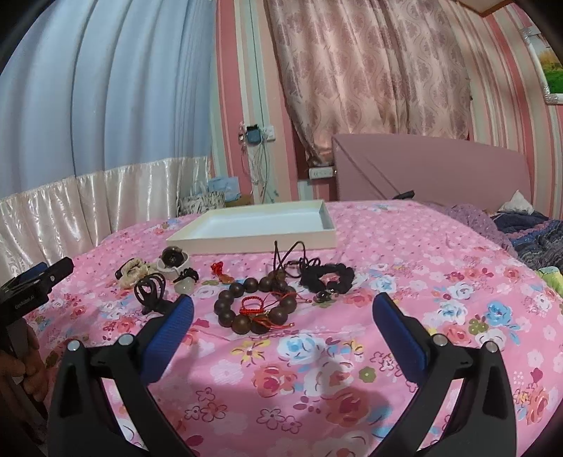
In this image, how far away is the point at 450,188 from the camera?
1070 mm

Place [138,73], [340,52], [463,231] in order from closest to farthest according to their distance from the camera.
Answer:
1. [463,231]
2. [138,73]
3. [340,52]

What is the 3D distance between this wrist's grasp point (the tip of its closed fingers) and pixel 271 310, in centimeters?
9.1

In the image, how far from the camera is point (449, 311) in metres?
0.166

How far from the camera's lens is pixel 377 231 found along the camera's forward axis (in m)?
0.390

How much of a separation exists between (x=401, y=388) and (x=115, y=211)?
34.86 inches

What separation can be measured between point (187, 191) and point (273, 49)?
1.053 m

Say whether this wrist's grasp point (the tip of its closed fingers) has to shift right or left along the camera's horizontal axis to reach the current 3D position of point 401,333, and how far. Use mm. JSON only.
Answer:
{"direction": "right", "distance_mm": 48}

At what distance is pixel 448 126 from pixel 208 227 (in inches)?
62.78

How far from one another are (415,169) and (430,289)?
1169mm

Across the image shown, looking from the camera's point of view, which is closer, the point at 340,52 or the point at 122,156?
the point at 122,156

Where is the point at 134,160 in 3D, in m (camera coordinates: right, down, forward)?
(-0.565, -0.271, 0.664)

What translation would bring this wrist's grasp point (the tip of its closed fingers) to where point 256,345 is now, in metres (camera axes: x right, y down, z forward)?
(-0.023, 0.064, 0.043)

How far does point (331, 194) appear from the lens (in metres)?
1.299

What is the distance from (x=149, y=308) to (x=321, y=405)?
0.223 m

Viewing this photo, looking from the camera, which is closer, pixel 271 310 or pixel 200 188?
pixel 271 310

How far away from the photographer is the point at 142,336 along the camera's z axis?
64 mm

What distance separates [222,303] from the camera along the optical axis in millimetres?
222

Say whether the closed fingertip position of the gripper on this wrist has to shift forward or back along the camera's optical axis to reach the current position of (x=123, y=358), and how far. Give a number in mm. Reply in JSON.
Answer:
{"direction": "back", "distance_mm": 80}

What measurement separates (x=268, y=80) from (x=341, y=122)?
0.521 meters

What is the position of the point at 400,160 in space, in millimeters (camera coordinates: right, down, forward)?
(702, -418, 1098)

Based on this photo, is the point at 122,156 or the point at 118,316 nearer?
the point at 118,316

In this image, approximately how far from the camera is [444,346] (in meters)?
0.052

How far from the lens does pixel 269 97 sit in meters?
1.149

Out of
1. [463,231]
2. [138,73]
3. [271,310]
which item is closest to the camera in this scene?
[271,310]

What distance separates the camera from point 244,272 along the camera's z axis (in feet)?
1.035

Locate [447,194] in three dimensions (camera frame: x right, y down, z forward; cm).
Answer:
(106.4, -23.3, 108.1)
